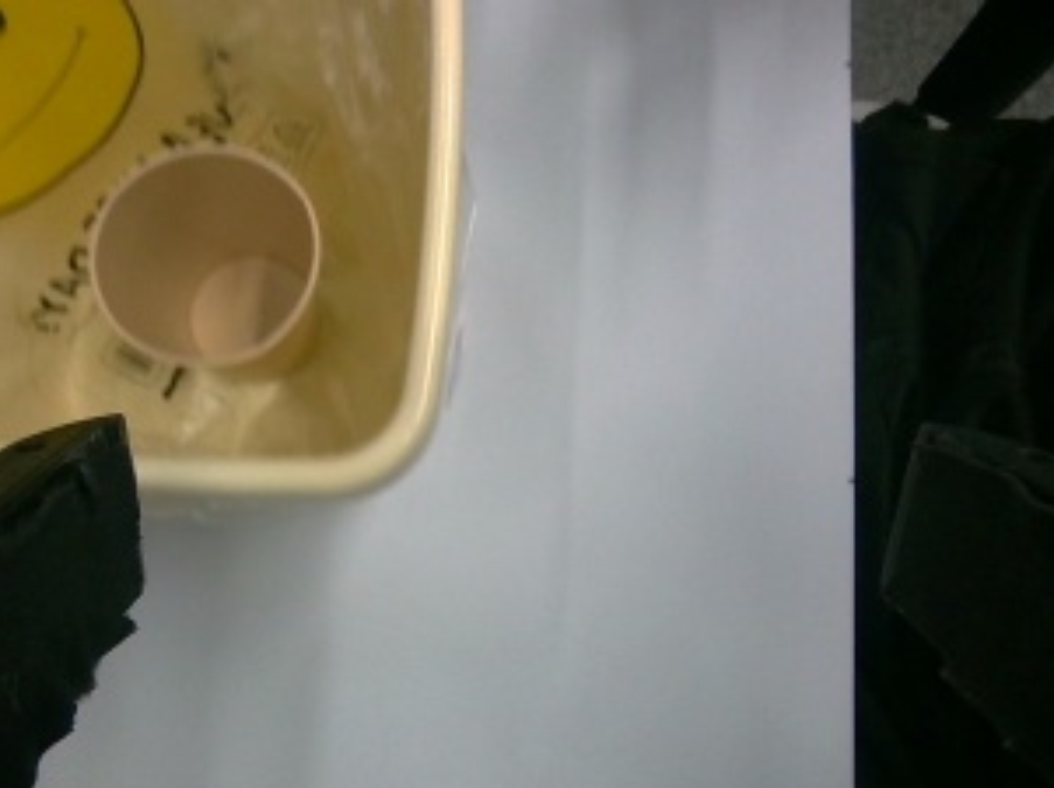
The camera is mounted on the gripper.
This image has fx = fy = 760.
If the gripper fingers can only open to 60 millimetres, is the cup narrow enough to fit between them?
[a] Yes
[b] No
b
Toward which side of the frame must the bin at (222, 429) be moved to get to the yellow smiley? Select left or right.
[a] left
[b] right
a
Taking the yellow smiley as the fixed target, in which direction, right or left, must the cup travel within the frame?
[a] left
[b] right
a
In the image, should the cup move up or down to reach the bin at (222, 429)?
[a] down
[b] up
a
